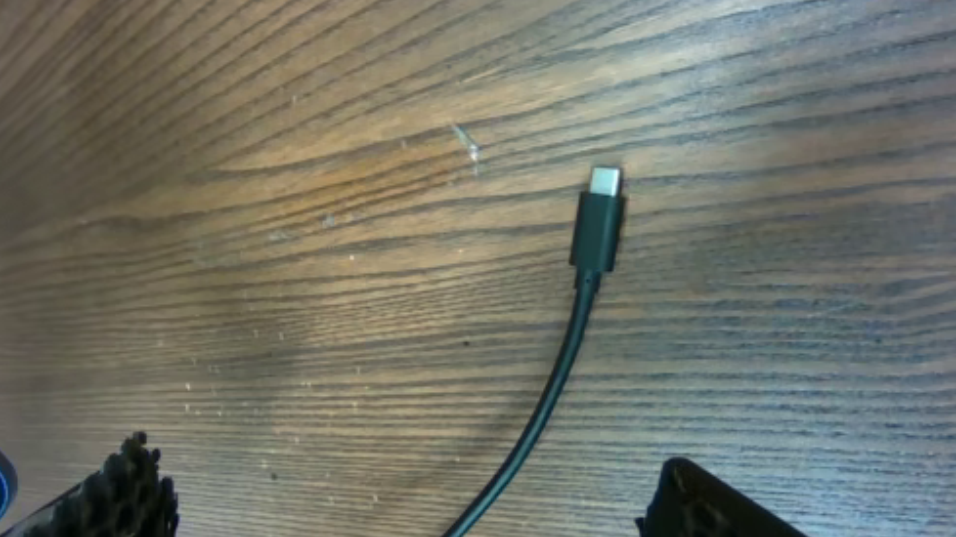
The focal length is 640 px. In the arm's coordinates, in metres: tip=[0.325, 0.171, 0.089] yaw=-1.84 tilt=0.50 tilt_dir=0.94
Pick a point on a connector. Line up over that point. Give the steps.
Connector: at (599, 211)
Going straight down, the gripper lands at: (573, 313)
Gap right in the image ≈ 0.004 m
Gap up in the image ≈ 0.027 m
Image right, in the arm's axes = (cos(yaw), sin(yaw)) = (cos(-1.84), sin(-1.84)) = (-0.266, -0.964)
Image up, in the arm's axes = (-sin(yaw), cos(yaw)) = (0.964, -0.266)
Move = gap right × image right + gap up × image up = 0.004 × (-0.266, -0.964) + 0.027 × (0.964, -0.266) = (0.025, -0.011) m
New position = tip + move = (0.325, 0.171) + (0.025, -0.011) = (0.350, 0.160) m
Distance to move = √(0.025² + (-0.011)²) = 0.027 m
Lined up before moving (within 0.02 m)? 0.027 ≥ 0.02, so no
